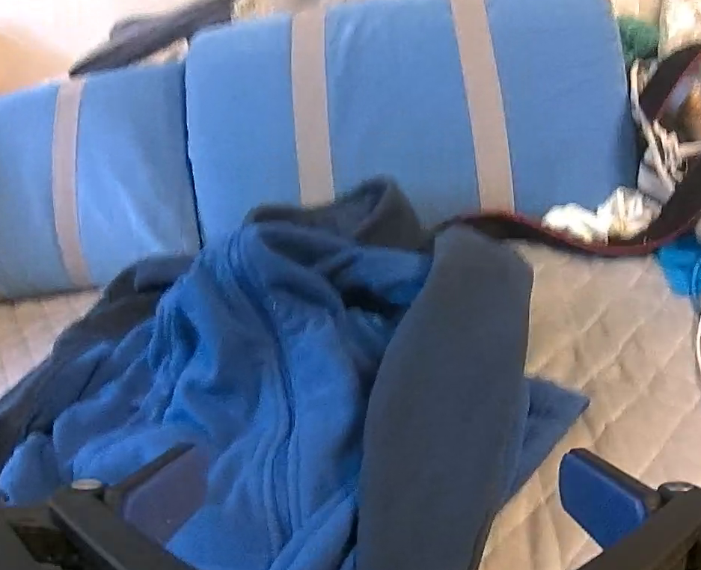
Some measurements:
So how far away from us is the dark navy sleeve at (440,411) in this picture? The camera is 32.9 centimetres from the dark navy sleeve at (440,411).
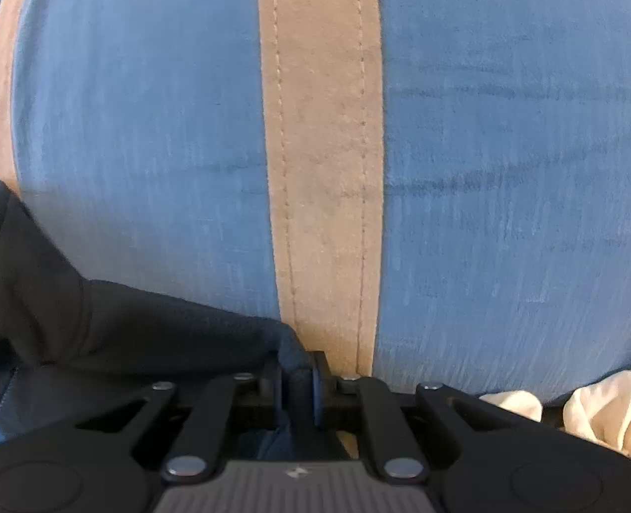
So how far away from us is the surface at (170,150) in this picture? The camera is 15.1 centimetres from the surface at (170,150).
